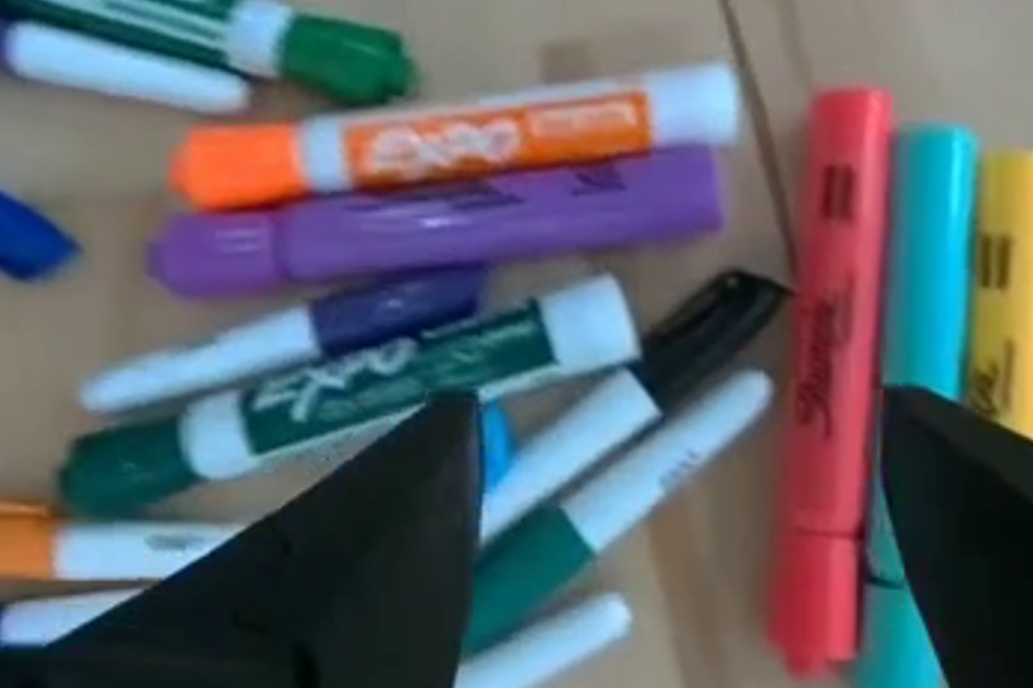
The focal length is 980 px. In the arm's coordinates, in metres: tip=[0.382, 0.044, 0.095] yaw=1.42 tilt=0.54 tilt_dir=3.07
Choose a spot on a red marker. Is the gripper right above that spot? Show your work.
Red marker: at (845, 180)
Where the gripper would land: (681, 446)
Error right in the image ≈ 0.034 m
Error up in the image ≈ 0.055 m
Image right, in the arm's axes = (cos(yaw), sin(yaw)) = (cos(1.42), sin(1.42)) = (0.150, 0.989)
Image up, in the arm's axes = (-sin(yaw), cos(yaw)) = (-0.989, 0.150)
Move = error right · image right + error up · image up = 0.034 · (0.150, 0.989) + 0.055 · (-0.989, 0.150) = (-0.049, 0.042) m
New position = tip + move = (0.382, 0.044) + (-0.049, 0.042) = (0.333, 0.086) m
Length of the move = √((-0.049)² + 0.042²) = 0.065 m
Lined up (within 0.02 m)? 0.065 ≥ 0.02, so no
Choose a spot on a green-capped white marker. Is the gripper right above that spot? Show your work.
Green-capped white marker: at (501, 354)
Where the gripper would land: (681, 446)
Error right in the image ≈ -0.036 m
Error up in the image ≈ 0.018 m
Image right, in the arm's axes = (cos(yaw), sin(yaw)) = (cos(1.42), sin(1.42)) = (0.150, 0.989)
Image up, in the arm's axes = (-sin(yaw), cos(yaw)) = (-0.989, 0.150)
Move = error right · image right + error up · image up = -0.036 · (0.150, 0.989) + 0.018 · (-0.989, 0.150) = (-0.023, -0.033) m
New position = tip + move = (0.382, 0.044) + (-0.023, -0.033) = (0.359, 0.011) m
Length of the move = √((-0.023)² + (-0.033)²) = 0.040 m
Lined up (within 0.02 m)? 0.040 ≥ 0.02, so no
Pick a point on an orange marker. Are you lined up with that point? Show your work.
Orange marker: at (579, 121)
Where the gripper would land: (681, 446)
Error right in the image ≈ -0.021 m
Error up in the image ≈ 0.067 m
Image right, in the arm's axes = (cos(yaw), sin(yaw)) = (cos(1.42), sin(1.42)) = (0.150, 0.989)
Image up, in the arm's axes = (-sin(yaw), cos(yaw)) = (-0.989, 0.150)
Move = error right · image right + error up · image up = -0.021 · (0.150, 0.989) + 0.067 · (-0.989, 0.150) = (-0.069, -0.011) m
New position = tip + move = (0.382, 0.044) + (-0.069, -0.011) = (0.313, 0.033) m
Length of the move = √((-0.069)² + (-0.011)²) = 0.070 m
Lined up (within 0.02 m)? 0.070 ≥ 0.02, so no
